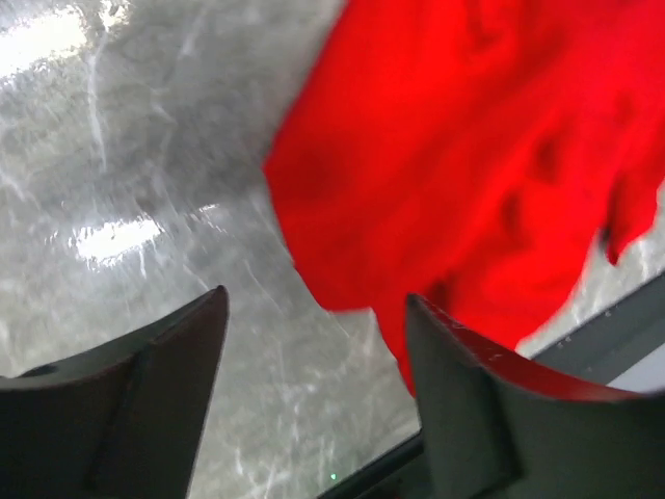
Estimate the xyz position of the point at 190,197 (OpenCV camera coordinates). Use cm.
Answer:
(-6.8, -2.7, 19.7)

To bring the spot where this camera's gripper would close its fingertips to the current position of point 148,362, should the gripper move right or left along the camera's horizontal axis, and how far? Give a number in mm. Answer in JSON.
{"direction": "left", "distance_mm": 33}

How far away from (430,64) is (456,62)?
0.015m

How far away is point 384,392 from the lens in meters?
0.317

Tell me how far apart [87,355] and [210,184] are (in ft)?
0.410

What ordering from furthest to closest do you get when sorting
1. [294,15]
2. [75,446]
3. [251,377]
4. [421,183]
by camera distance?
[251,377] > [421,183] > [294,15] > [75,446]

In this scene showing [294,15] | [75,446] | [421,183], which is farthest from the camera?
[421,183]

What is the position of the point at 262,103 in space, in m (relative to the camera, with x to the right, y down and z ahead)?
(-0.033, -0.071, 0.192)

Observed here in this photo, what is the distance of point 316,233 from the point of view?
204 mm

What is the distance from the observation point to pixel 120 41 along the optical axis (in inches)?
6.33

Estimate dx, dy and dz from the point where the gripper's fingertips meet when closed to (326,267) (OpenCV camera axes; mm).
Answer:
(4, -10, 61)

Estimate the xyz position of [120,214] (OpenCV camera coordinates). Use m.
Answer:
(-0.098, -0.017, 0.188)

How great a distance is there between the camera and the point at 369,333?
0.284 meters

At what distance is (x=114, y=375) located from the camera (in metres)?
0.074

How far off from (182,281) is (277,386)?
10.3 cm

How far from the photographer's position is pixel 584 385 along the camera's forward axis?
0.234 feet

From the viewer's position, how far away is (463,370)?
0.083 metres

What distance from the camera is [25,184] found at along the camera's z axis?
0.168 meters

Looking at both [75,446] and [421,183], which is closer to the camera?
[75,446]

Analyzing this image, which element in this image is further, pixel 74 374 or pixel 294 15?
pixel 294 15

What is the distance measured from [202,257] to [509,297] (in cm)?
18.1

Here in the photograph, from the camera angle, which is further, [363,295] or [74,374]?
[363,295]

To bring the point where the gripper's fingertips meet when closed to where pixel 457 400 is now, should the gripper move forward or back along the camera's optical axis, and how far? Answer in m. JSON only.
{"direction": "back", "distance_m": 0.063}

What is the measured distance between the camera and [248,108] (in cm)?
19.1

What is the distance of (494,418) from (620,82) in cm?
26.6

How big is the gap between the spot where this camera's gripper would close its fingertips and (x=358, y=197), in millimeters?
73

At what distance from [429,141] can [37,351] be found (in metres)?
0.220
